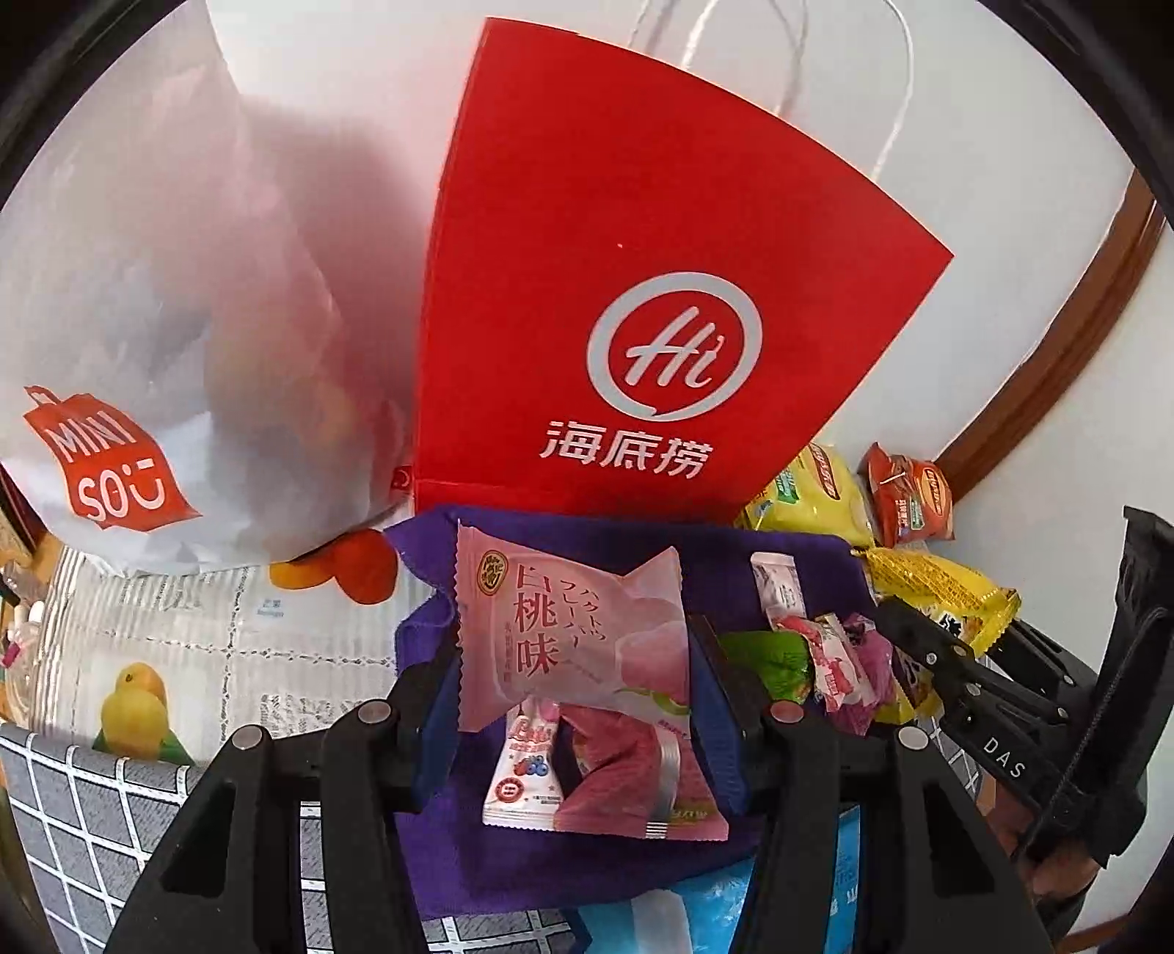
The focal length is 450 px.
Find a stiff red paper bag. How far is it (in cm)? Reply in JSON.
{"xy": [662, 282], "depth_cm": 16.3}
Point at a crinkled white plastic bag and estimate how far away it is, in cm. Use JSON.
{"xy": [202, 395], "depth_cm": 11.2}
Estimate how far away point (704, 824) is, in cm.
16.6
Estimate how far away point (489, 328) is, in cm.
17.0
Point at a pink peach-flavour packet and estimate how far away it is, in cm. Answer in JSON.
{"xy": [552, 627], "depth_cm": 10.4}
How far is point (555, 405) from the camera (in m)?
0.211
